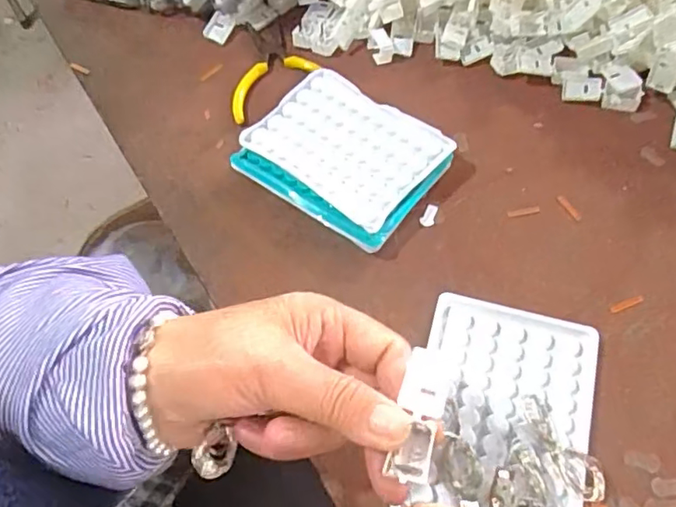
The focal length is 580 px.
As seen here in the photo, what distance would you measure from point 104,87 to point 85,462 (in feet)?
1.125

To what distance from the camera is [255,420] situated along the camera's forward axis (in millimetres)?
265

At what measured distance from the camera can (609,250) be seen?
0.381 meters

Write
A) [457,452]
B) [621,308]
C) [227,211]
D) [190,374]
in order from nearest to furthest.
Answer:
[190,374], [457,452], [621,308], [227,211]

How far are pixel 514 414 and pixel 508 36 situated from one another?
306 millimetres

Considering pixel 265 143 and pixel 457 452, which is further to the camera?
pixel 265 143

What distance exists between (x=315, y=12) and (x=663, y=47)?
0.278 metres

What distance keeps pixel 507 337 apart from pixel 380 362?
115 mm

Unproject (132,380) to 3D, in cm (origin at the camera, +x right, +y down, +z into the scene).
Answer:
(-8.7, 5.4, 24.4)

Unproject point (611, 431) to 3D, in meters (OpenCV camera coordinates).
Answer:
(0.150, 0.098, 0.318)

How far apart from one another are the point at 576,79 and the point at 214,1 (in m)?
0.306

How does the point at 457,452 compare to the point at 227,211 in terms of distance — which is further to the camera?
the point at 227,211

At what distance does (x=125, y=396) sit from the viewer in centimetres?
24.3

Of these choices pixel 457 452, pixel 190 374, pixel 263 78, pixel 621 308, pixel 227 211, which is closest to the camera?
pixel 190 374

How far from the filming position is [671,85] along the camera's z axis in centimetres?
42.8

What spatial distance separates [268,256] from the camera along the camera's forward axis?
39.0 cm

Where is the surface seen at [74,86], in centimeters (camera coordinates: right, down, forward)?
(-71.7, -45.4, 157.5)

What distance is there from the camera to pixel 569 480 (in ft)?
0.978

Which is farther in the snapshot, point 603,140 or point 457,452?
point 603,140

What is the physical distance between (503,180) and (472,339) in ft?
0.414

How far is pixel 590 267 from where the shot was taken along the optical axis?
0.373m

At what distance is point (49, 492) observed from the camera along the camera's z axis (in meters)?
0.249

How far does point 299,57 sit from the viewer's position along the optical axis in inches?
19.04
